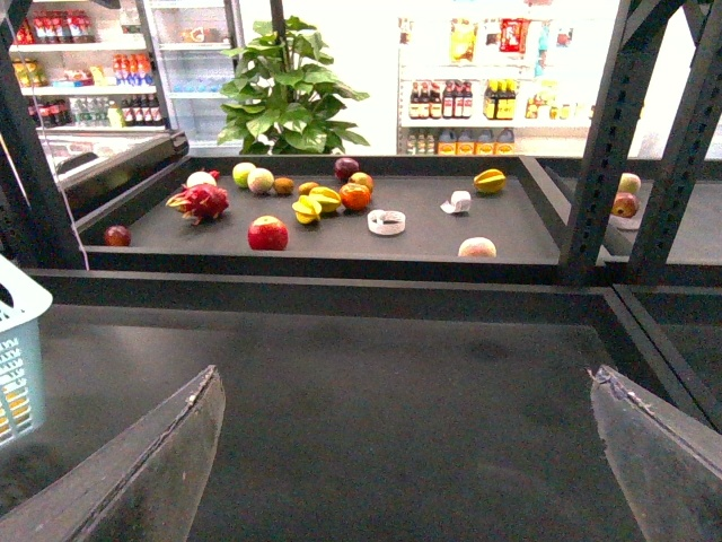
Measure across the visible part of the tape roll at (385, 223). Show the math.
Physical size ≈ 9.4 cm
Edge pixels: (368, 223), (404, 223)
Size in pixels = 404 - 368 = 36 px
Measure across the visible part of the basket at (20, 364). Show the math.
Physical size ≈ 18.8 cm
Edge pixels: (25, 276), (25, 434)
Size in pixels = 434 - 276 = 158 px
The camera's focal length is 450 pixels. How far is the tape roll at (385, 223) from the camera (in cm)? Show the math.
Depth = focal length · physical size / size in pixels = 450 · 9.4 / 36 = 117.5 cm
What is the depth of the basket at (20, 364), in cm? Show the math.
Depth = focal length · physical size / size in pixels = 450 · 18.8 / 158 = 53.5 cm
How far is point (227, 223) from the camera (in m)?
1.239
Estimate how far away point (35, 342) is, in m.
0.504
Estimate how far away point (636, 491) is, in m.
0.086
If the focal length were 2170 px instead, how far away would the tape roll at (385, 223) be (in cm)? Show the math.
Depth = focal length · physical size / size in pixels = 2170 · 9.4 / 36 = 566.6 cm
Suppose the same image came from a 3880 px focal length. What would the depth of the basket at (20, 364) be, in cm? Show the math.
Depth = focal length · physical size / size in pixels = 3880 · 18.8 / 158 = 461.7 cm
